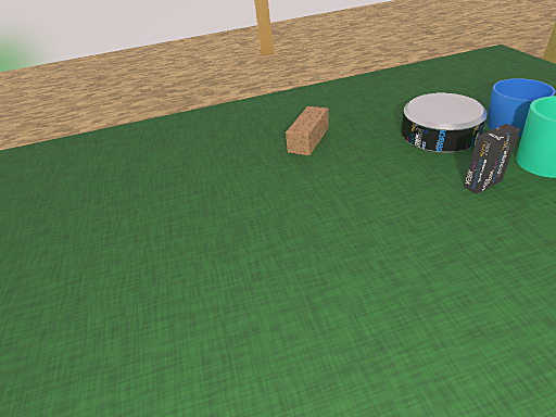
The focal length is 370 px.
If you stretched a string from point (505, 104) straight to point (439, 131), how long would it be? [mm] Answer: approx. 82 mm
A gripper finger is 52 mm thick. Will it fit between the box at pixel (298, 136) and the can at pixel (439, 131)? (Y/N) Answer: Y
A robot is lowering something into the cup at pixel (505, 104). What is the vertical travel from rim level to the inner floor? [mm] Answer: approx. 42 mm
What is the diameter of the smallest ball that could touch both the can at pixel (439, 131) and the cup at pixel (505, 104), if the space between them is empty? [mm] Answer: approx. 12 mm
